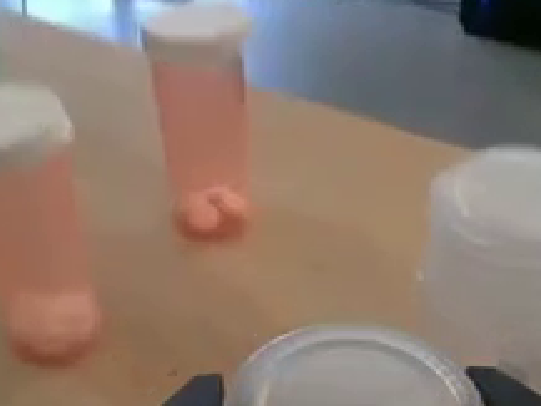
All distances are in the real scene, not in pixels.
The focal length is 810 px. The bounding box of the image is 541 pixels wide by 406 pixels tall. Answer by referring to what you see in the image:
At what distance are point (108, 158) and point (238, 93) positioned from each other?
0.254 feet

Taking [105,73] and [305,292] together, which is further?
[105,73]

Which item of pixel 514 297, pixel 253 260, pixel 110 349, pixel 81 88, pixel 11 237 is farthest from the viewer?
pixel 81 88

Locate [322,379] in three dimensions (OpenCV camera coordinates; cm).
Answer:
(0.6, 2.1, 9.6)

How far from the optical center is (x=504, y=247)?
0.136 meters

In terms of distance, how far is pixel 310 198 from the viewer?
24.7cm

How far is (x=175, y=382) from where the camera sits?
0.185m

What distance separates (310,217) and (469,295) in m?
0.097

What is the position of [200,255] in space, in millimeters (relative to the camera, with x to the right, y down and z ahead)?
(-19, 15, 225)

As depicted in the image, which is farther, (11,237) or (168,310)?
(168,310)

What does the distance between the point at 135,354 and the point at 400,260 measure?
0.076 m

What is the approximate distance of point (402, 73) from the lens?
249.0 cm

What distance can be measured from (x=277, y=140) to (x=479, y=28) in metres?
2.632

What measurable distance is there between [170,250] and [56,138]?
0.234 feet

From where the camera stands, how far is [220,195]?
224mm

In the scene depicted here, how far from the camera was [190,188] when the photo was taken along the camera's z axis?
22.5 cm

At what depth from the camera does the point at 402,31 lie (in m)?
2.750

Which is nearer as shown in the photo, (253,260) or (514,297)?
(514,297)

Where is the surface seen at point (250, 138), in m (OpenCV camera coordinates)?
(-0.007, -0.022, 0.277)

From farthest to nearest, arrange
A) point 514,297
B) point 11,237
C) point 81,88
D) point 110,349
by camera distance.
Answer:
point 81,88 > point 110,349 > point 11,237 > point 514,297

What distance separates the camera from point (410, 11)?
2.884 metres

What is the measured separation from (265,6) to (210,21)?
9.378 ft

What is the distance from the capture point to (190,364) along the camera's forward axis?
0.190 m
